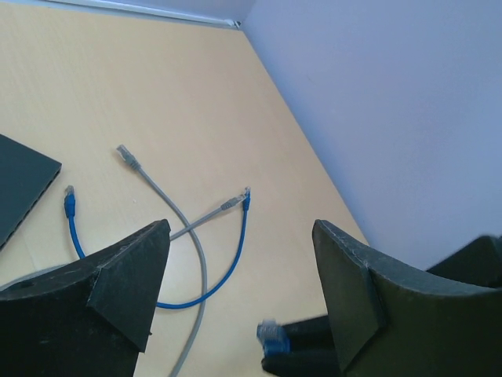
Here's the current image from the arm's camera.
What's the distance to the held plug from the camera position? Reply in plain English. I'd estimate 152 millimetres.
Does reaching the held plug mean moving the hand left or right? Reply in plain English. Easy: right.
